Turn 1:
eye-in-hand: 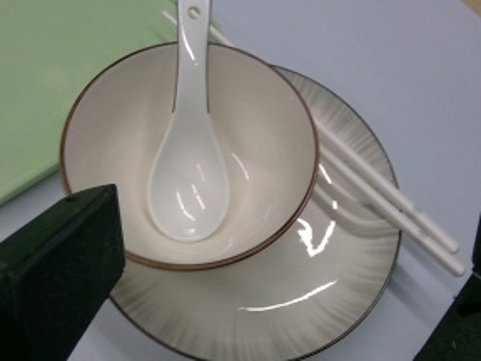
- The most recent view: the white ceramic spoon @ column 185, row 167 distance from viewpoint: 200 millimetres.
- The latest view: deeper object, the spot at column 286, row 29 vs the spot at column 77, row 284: The spot at column 286, row 29.
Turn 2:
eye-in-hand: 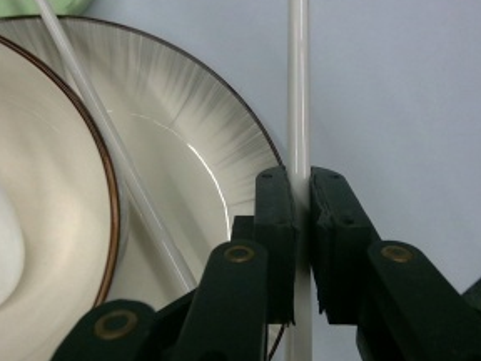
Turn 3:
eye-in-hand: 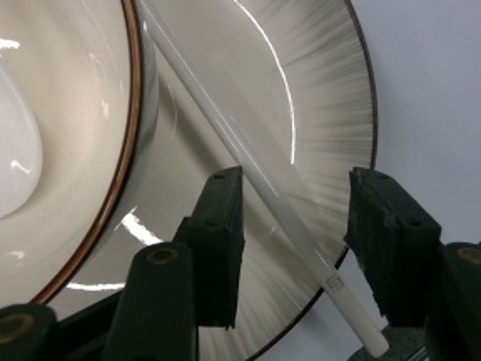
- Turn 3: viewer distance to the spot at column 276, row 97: 134 millimetres.
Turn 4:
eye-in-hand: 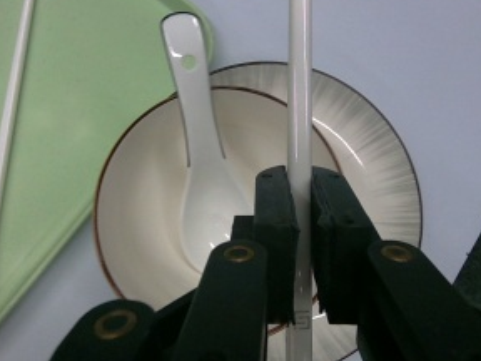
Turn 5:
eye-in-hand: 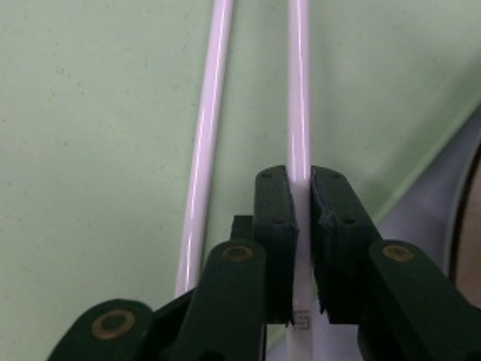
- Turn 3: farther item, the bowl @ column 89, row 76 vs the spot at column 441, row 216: The spot at column 441, row 216.
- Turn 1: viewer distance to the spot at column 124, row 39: 269 millimetres.
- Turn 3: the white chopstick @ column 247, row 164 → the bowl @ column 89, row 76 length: 59 millimetres.
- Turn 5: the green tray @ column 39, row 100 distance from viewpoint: 122 millimetres.
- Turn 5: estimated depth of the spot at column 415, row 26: 112 millimetres.
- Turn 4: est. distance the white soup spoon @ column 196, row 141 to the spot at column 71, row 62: 117 millimetres.
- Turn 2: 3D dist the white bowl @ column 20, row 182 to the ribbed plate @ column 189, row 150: 68 millimetres.
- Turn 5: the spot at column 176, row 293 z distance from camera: 123 millimetres.
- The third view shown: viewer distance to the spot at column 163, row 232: 142 millimetres.
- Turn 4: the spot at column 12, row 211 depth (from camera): 220 millimetres.
